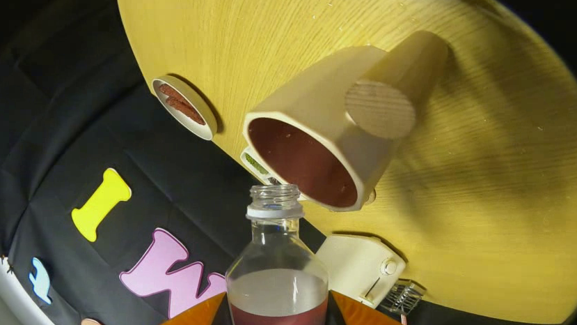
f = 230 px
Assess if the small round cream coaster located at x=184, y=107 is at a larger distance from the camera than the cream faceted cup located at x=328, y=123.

Yes

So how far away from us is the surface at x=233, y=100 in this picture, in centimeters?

37.4 centimeters

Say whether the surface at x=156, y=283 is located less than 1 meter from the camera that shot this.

Yes

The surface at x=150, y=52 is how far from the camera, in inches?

14.3 inches

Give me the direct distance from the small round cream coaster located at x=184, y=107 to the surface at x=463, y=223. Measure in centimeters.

57.6 centimeters

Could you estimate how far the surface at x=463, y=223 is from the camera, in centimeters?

22.3 centimeters

